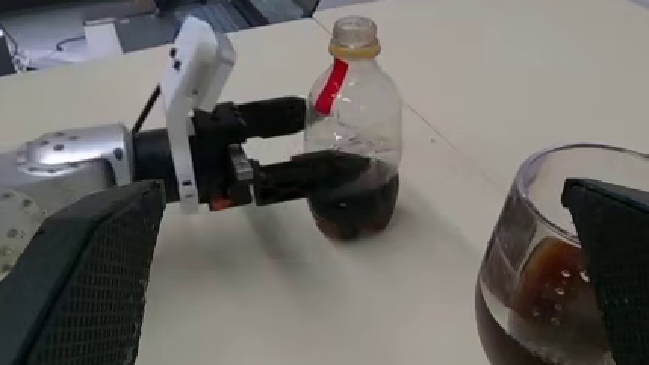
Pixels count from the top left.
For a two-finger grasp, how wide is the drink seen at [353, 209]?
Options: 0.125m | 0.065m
0.065m
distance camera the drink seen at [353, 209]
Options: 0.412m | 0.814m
0.412m
